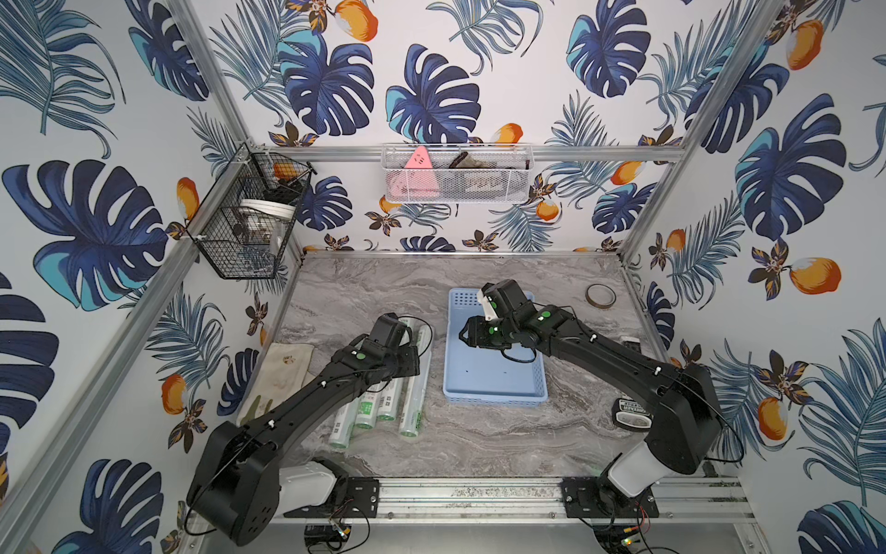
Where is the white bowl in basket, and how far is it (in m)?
(278, 208), 0.816 m
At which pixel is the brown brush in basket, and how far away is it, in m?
(463, 160), 0.923 m
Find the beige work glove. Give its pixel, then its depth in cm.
(284, 365), 96.6 cm
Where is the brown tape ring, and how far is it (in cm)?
(595, 303), 110.2 cm
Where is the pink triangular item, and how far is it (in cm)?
(420, 158), 90.0 cm
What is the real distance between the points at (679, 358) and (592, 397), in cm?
31.4
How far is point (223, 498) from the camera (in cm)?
42.0
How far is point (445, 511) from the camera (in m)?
0.75
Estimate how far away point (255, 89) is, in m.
0.84
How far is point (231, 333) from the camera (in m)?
0.87
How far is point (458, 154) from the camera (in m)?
0.93
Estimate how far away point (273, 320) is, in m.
1.12
